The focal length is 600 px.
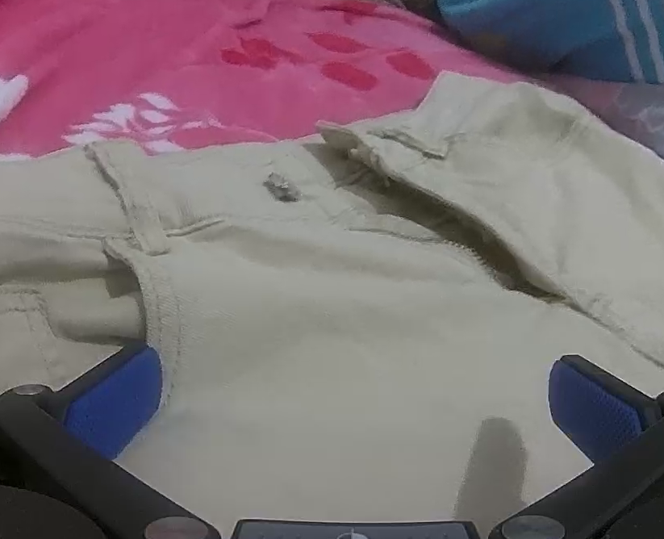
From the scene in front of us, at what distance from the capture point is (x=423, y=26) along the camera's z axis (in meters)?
0.60

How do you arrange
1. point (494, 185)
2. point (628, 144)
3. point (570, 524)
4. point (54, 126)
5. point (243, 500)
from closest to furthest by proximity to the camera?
point (570, 524), point (243, 500), point (54, 126), point (494, 185), point (628, 144)

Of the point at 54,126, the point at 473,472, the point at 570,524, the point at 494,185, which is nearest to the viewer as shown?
the point at 570,524

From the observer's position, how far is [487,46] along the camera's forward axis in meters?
0.58

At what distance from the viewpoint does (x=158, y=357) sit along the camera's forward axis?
130 millimetres

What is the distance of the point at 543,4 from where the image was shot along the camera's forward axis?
19.98 inches

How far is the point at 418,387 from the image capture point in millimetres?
165

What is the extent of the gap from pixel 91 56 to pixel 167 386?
25.3cm

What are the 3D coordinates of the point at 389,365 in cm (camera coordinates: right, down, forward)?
(1.6, 2.7, 16.9)

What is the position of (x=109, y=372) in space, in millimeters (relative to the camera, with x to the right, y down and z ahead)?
(-43, 21, 112)

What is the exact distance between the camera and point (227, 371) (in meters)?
0.15

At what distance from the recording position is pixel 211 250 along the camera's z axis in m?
0.17

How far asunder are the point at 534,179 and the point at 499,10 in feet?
1.09

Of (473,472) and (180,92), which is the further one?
(180,92)

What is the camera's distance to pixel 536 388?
17.0 cm

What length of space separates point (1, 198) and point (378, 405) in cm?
11.9

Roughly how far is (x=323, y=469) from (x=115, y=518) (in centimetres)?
7.6

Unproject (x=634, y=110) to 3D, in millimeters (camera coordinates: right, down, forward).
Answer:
(277, -142, 494)

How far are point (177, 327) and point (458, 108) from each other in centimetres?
26.2

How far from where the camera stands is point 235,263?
0.17 metres

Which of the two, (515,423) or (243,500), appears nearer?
(243,500)

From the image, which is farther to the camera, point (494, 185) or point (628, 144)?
point (628, 144)

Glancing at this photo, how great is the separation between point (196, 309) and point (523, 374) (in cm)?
9.7
